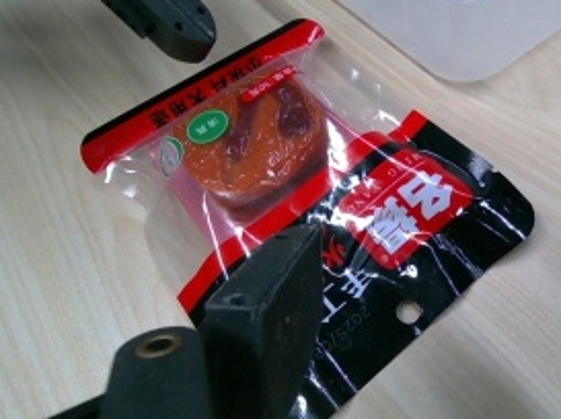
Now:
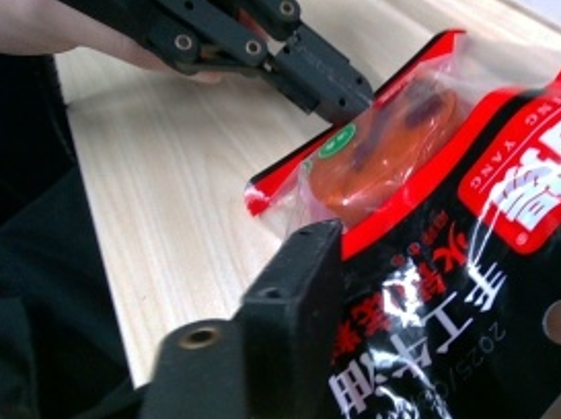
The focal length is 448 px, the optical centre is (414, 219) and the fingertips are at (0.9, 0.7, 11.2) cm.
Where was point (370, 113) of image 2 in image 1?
[236, 101]
